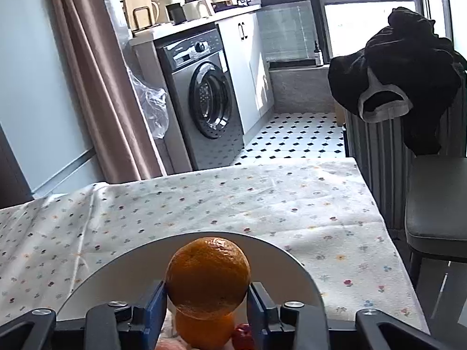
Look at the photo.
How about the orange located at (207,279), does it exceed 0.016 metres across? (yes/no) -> Yes
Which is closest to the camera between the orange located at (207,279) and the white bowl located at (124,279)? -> The orange
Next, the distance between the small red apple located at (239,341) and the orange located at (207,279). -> 0.113 metres
